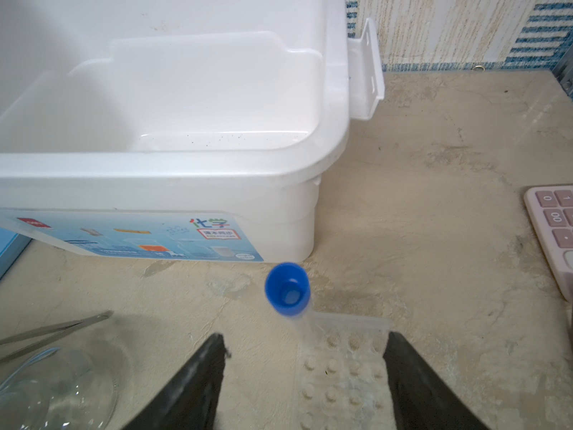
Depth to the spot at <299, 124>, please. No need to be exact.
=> 33 centimetres
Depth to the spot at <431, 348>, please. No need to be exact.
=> 20 centimetres
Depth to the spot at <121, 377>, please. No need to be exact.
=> 23 centimetres
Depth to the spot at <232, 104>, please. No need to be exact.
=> 32 centimetres
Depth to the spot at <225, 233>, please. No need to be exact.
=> 19 centimetres
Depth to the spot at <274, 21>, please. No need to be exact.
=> 25 centimetres
